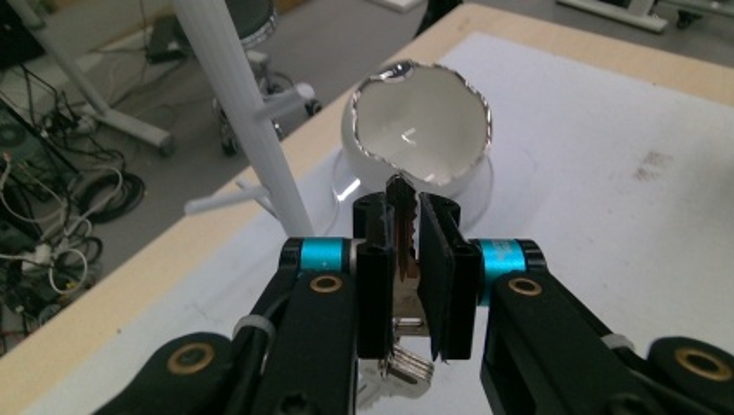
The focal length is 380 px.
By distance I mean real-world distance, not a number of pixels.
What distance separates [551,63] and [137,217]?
129.8 cm

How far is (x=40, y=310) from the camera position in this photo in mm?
1054

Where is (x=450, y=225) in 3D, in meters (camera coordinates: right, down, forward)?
(0.020, 0.004, 0.089)

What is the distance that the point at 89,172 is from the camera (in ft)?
4.56

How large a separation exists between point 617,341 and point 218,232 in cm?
39.3

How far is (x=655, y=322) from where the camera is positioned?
29.1 cm

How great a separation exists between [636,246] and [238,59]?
35.5cm

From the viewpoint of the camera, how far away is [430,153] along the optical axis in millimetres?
374

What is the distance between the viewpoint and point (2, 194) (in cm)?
119.1

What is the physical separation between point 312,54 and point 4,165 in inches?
48.61

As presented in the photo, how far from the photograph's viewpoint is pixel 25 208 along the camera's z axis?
126.3 cm

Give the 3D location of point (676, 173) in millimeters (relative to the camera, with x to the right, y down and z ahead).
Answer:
(312, -34, 376)

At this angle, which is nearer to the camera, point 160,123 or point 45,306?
point 45,306

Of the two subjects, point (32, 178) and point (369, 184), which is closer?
point (369, 184)

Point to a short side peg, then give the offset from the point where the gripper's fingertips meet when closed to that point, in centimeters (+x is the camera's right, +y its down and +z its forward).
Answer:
(281, 102), offset (-4.7, -5.3, 5.1)

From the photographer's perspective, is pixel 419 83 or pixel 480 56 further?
pixel 480 56

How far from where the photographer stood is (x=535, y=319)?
0.204 feet

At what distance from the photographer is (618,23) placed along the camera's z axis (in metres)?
1.71
